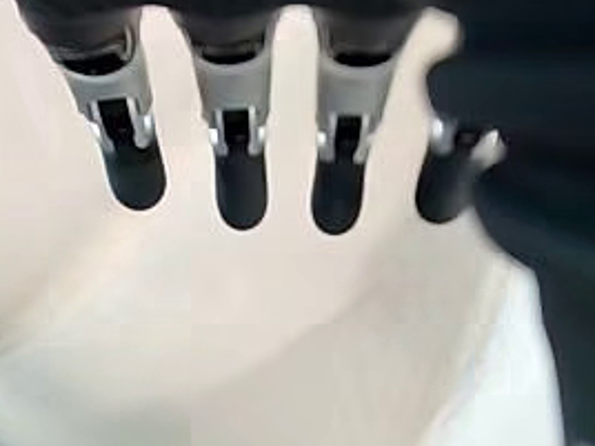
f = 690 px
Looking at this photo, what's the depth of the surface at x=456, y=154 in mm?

The depth at the surface at x=456, y=154 is 141 mm.

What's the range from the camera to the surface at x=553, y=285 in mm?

Relative to the camera, the surface at x=553, y=285 sits at a depth of 63 mm.

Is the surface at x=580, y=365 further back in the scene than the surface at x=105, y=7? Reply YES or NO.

NO

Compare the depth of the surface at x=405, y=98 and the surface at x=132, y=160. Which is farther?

In terms of distance to the camera, between the surface at x=405, y=98 and the surface at x=132, y=160 the larger belongs to the surface at x=405, y=98.

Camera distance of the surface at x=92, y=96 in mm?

The z-distance from the camera to the surface at x=92, y=96 is 159 mm.

